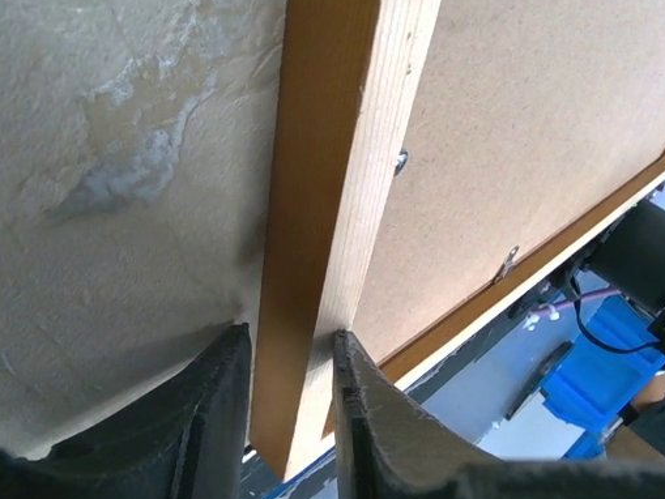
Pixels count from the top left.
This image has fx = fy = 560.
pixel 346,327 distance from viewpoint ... 5.9 inches
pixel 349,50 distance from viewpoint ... 3.6 inches
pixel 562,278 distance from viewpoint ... 14.7 inches
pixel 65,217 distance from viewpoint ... 3.6 inches
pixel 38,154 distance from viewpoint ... 3.2 inches
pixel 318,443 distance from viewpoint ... 7.5 inches
